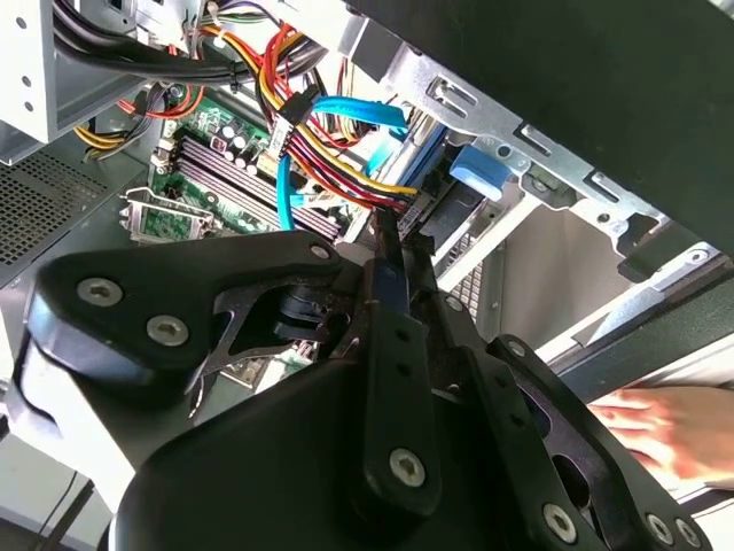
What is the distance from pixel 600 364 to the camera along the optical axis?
15.0cm

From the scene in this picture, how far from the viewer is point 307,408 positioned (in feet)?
0.242

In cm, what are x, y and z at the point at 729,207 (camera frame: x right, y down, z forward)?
(8.7, -1.6, 10.7)

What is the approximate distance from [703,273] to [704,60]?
60 mm

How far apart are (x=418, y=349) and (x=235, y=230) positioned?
12.68 inches

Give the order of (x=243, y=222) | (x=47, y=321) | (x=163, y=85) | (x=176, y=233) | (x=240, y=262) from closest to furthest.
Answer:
1. (x=47, y=321)
2. (x=240, y=262)
3. (x=163, y=85)
4. (x=243, y=222)
5. (x=176, y=233)

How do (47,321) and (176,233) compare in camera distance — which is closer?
(47,321)

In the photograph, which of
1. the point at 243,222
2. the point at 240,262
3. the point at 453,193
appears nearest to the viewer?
the point at 240,262

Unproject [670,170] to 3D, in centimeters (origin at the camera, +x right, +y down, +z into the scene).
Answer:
(7.1, -2.4, 10.5)

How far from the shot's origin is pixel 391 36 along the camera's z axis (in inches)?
4.18

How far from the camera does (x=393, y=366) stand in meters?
0.081

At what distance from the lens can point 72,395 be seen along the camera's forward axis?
0.067m

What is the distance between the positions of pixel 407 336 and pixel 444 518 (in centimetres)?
3.5

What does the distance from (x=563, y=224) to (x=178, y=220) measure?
0.310m

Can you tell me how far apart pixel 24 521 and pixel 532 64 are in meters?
2.242

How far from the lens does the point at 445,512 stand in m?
0.067

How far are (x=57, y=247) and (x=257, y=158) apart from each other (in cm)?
14.7

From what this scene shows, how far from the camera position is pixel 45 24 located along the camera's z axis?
0.138 meters

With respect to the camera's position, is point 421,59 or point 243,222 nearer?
point 421,59

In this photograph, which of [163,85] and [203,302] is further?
[163,85]

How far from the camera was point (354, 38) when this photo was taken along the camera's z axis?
0.109 m

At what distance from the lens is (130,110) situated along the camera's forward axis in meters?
0.288

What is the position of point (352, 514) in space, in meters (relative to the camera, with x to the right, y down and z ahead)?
(-0.002, 0.033, 0.061)
